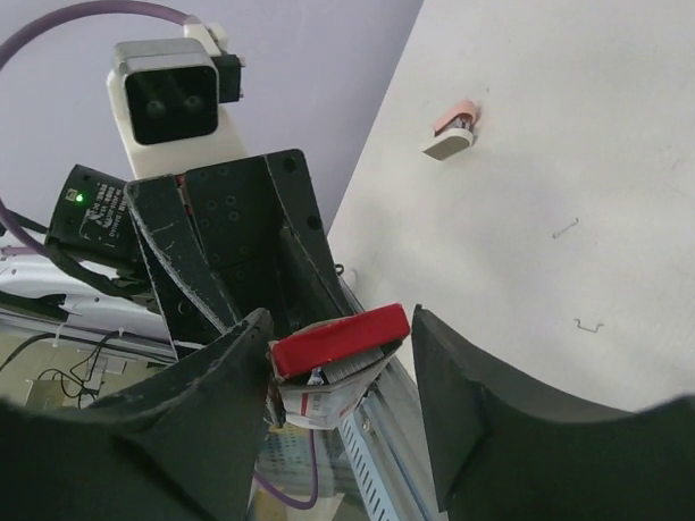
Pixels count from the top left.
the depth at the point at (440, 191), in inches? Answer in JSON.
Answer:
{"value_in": 18.0}
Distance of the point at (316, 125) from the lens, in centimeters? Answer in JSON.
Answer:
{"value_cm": 77.0}
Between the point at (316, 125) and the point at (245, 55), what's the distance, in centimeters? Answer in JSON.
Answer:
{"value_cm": 15.7}
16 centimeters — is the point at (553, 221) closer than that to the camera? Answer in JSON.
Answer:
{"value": false}
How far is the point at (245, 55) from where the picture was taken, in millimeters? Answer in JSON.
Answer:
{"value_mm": 705}
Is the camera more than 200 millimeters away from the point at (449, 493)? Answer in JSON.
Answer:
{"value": false}
